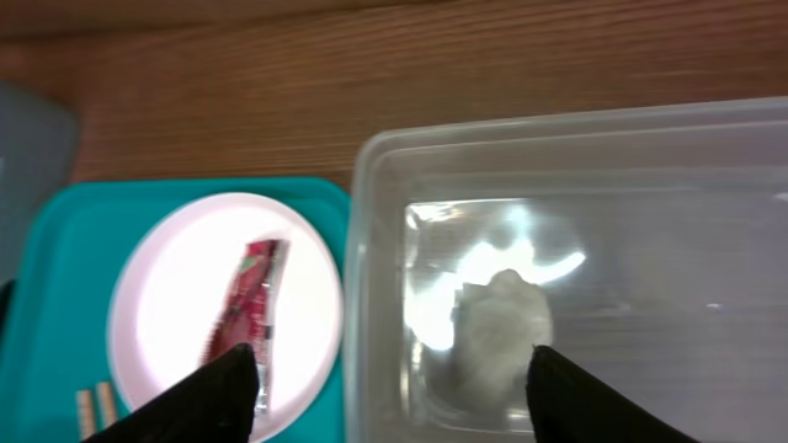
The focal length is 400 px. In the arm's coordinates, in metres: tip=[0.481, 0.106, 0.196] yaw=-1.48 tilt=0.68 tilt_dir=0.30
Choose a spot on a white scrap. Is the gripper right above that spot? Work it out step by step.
White scrap: pixel (500, 326)
Spot straight below the gripper: (437, 333)
Error right in the image: about 0.043 m
Error up in the image: about 0.005 m
Image right, in the arm's axes = (cos(yaw), sin(yaw)) = (cos(-1.48), sin(-1.48)) = (0.091, -0.996)
Image up, in the arm's axes = (-sin(yaw), cos(yaw)) = (0.996, 0.091)
Move = error right * image right + error up * image up = 0.043 * (0.091, -0.996) + 0.005 * (0.996, 0.091) = (0.009, -0.042) m
Target = tip + move = (0.481, 0.106) + (0.009, -0.042) = (0.490, 0.064) m
Distance to move = sqrt(0.009^2 + (-0.042)^2) = 0.043 m
Lined up (within 0.02 m)? 0.043 >= 0.02, so no
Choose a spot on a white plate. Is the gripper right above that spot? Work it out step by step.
White plate: pixel (161, 295)
Spot straight below the gripper: (437, 333)
Error right in the image: about -0.219 m
Error up in the image: about 0.026 m
Image right, in the arm's axes = (cos(yaw), sin(yaw)) = (cos(-1.48), sin(-1.48)) = (0.091, -0.996)
Image up, in the arm's axes = (-sin(yaw), cos(yaw)) = (0.996, 0.091)
Move = error right * image right + error up * image up = -0.219 * (0.091, -0.996) + 0.026 * (0.996, 0.091) = (0.006, 0.220) m
Target = tip + move = (0.481, 0.106) + (0.006, 0.220) = (0.487, 0.326) m
Distance to move = sqrt(0.006^2 + 0.220^2) = 0.220 m
Lined up (within 0.02 m)? 0.220 >= 0.02, so no
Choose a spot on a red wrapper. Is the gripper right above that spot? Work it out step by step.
Red wrapper: pixel (246, 302)
Spot straight below the gripper: (437, 333)
Error right in the image: about -0.143 m
Error up in the image: about 0.022 m
Image right, in the arm's axes = (cos(yaw), sin(yaw)) = (cos(-1.48), sin(-1.48)) = (0.091, -0.996)
Image up, in the arm's axes = (-sin(yaw), cos(yaw)) = (0.996, 0.091)
Move = error right * image right + error up * image up = -0.143 * (0.091, -0.996) + 0.022 * (0.996, 0.091) = (0.009, 0.144) m
Target = tip + move = (0.481, 0.106) + (0.009, 0.144) = (0.490, 0.250) m
Distance to move = sqrt(0.009^2 + 0.144^2) = 0.144 m
Lined up (within 0.02 m)? 0.144 >= 0.02, so no
